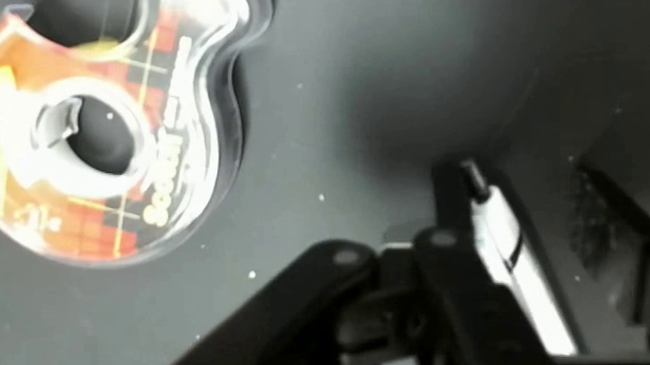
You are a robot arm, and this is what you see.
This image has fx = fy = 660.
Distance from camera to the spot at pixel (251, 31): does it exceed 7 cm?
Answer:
Yes.
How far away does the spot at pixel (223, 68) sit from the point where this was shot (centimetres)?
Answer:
16.3 cm.
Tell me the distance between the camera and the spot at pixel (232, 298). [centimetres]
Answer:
19.4 cm.
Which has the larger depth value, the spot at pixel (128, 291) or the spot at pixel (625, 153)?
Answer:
The spot at pixel (128, 291).
